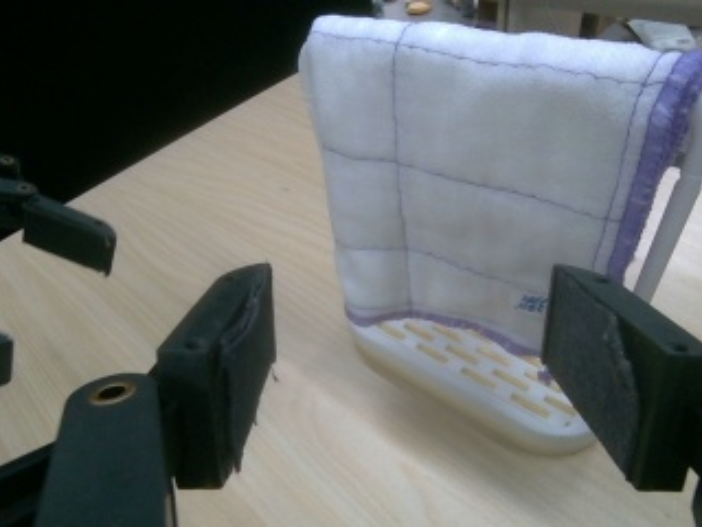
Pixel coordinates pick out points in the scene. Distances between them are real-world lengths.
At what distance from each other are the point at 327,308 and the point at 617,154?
237mm

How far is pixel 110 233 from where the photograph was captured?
0.728ft

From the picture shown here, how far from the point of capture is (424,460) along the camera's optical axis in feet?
0.851

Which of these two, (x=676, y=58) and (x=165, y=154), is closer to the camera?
(x=676, y=58)

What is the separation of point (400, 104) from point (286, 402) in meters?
0.200

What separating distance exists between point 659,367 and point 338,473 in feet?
0.741

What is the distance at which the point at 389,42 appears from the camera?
6.64 inches

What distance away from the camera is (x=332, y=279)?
0.365 m

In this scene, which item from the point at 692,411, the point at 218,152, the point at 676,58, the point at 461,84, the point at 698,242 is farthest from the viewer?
the point at 218,152

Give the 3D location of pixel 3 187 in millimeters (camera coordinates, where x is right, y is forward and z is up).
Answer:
(-148, 206, 32)

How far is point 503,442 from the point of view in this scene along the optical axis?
0.846 feet

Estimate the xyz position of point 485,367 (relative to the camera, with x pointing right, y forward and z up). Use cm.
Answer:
(8.0, 27.8, -6.2)

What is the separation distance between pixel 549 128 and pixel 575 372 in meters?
0.088

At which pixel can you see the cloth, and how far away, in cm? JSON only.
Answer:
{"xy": [483, 165], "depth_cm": 17.0}

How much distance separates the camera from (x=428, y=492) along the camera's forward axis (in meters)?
0.247

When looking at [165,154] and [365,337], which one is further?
[165,154]

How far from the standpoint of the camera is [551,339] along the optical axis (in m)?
0.099

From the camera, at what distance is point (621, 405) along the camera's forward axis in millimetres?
75
